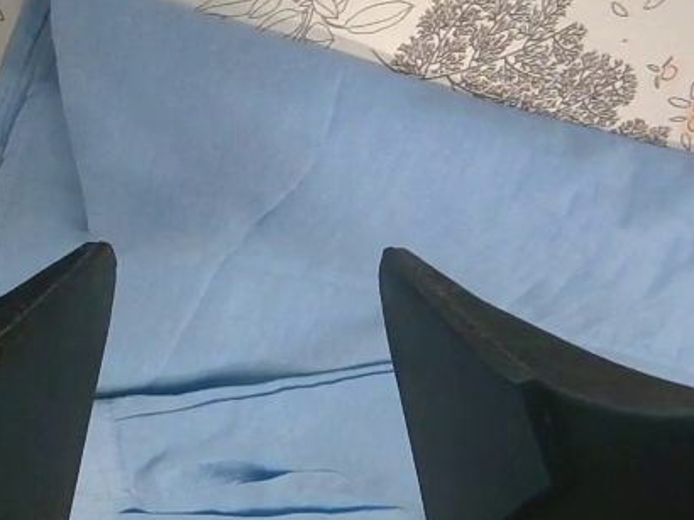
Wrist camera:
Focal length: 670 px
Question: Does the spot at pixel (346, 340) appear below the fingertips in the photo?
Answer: yes

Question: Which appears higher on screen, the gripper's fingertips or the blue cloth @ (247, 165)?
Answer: the blue cloth @ (247, 165)

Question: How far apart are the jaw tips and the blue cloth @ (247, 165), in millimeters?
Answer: 60

